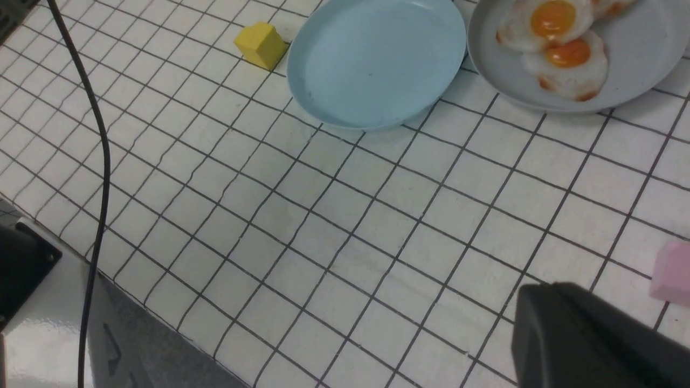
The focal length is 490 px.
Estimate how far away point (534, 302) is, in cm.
9.9
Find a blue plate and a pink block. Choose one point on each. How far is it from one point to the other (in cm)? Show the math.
Blue plate: at (377, 49), depth ≈ 51.6 cm
Pink block: at (669, 289), depth ≈ 33.0 cm
Gap in the image plane ≈ 29.0 cm
Depth gap = 51.6 - 33.0 = 18.6 cm
Straight-line distance = √(gap in the image plane² + depth gap²) = √(29.0² + 18.6²) = 34.5 cm
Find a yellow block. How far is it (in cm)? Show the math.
Location: (260, 43)
Edges: (242, 29), (280, 58)
Size in pixels = √((280 - 242)² + (58 - 29)²) = 48 px
Real size ≈ 5.0 cm
Depth = focal length · real size / size in pixels = 490 · 5.0 / 48 = 51.0 cm
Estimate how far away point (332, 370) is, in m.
0.398
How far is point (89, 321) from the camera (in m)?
0.496
